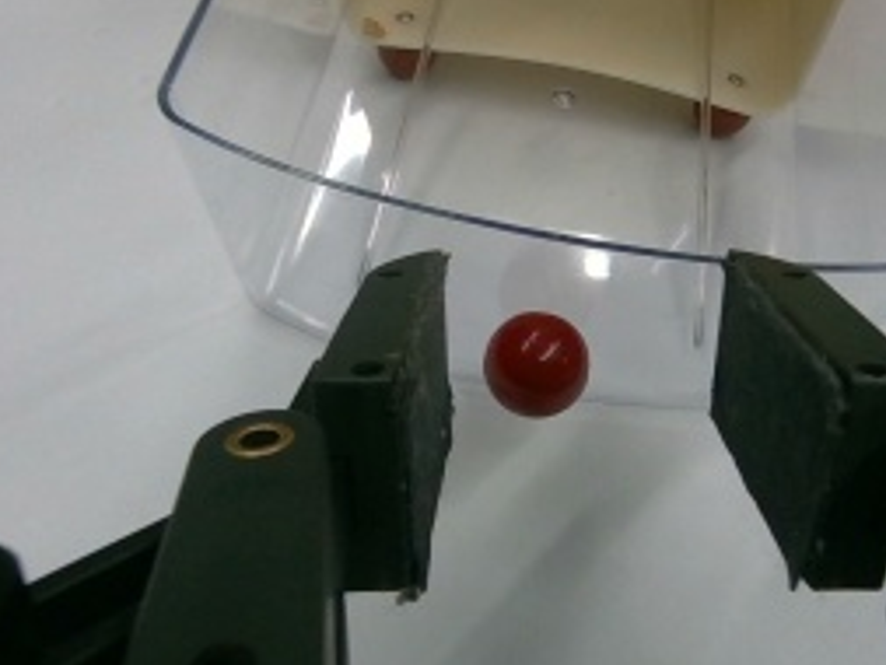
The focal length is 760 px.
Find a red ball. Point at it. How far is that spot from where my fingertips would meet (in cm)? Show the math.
Where the fingertips would meet: at (566, 303), depth ≈ 10.8 cm
Red ball: at (534, 365), depth ≈ 12.0 cm
Ahead = object depth - fingertip depth = 12.0 - 10.8 = 1.2 cm
Right of the fingertips ≈ -0.5 cm
Down from the fingertips ≈ 0.9 cm
Straight-line distance = √(ahead² + right² + down²) = √(1.2² + (-0.5)² + 0.9²) = 1.6 cm
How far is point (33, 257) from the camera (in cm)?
16.5
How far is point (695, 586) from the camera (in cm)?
14.0
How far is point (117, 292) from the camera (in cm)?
16.2
